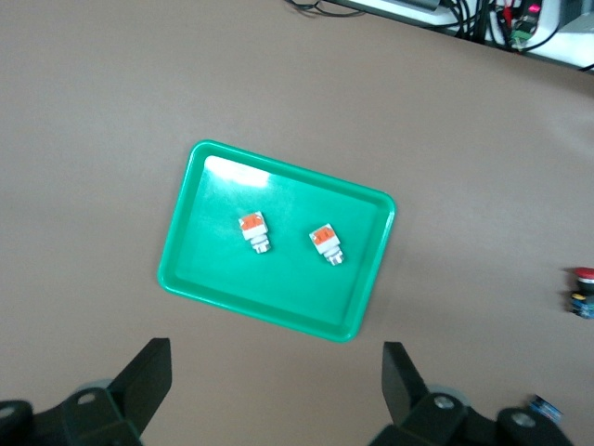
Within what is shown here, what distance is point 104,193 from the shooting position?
589 millimetres

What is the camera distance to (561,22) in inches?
22.08

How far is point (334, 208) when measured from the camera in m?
0.59

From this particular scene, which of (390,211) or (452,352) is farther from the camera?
(452,352)

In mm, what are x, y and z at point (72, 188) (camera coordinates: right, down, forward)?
(-374, -64, 587)

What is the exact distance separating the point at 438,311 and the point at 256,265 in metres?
0.32

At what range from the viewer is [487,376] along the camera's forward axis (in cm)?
61.7

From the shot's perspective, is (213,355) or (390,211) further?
(213,355)

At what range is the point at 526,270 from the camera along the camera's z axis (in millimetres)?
603

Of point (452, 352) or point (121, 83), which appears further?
point (452, 352)

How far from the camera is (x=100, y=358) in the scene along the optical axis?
61.0cm

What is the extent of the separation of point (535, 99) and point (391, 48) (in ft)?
0.82

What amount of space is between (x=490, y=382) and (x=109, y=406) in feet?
2.23

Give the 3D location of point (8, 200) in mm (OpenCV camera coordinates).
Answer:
(-480, -44, 588)

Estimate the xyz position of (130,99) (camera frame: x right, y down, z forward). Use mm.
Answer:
(-274, -205, 578)

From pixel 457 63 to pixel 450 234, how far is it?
0.28 meters

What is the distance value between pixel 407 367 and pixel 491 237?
550 mm

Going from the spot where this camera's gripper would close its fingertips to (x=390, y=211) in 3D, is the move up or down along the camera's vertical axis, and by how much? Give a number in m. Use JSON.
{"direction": "up", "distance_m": 0.087}

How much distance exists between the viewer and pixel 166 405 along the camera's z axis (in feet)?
2.02

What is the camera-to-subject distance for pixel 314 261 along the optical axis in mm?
600

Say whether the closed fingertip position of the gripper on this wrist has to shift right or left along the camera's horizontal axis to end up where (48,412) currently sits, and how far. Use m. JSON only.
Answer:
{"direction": "left", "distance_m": 0.065}

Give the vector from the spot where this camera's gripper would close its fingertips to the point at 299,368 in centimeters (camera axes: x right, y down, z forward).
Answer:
(0.9, 17.9, 44.9)

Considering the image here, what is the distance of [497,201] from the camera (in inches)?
23.35

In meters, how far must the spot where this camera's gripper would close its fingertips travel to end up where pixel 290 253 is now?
0.43

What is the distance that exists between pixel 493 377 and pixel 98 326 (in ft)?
2.24
